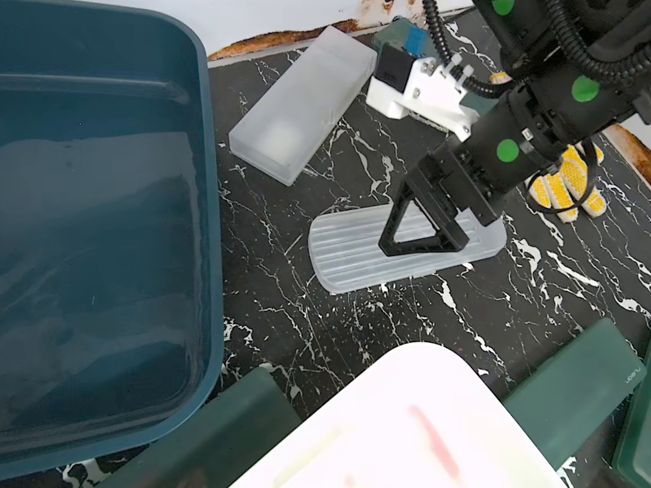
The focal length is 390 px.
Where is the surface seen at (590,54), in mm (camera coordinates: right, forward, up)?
(136, 184, 92)

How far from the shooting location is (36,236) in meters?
0.374

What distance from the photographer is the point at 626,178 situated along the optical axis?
500 mm

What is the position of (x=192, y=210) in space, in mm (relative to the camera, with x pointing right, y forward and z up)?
(-119, 399, 28)

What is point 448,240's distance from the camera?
0.885 feet

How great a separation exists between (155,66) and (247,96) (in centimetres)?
8.9

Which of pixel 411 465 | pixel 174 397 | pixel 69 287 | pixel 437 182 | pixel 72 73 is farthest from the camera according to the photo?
pixel 72 73

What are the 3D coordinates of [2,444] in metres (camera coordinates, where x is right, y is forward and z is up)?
(-0.215, 0.304, -0.130)

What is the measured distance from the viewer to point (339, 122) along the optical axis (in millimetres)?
472

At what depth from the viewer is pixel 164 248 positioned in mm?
380

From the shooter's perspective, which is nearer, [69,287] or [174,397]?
[174,397]

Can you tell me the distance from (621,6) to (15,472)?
0.398 metres

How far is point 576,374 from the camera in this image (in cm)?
33.7

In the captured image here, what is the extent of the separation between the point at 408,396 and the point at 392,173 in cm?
23.9

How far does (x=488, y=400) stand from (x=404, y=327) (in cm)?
11.2

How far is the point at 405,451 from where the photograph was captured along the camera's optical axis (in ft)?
0.990

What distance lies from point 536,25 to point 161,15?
33.5 cm

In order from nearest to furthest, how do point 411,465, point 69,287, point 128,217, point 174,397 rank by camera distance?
point 411,465 → point 174,397 → point 69,287 → point 128,217

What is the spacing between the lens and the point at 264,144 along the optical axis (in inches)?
16.10

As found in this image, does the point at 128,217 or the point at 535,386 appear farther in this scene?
the point at 128,217

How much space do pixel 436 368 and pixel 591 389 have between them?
0.583 ft

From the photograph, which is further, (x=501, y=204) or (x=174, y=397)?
(x=174, y=397)

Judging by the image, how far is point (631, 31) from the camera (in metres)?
0.165
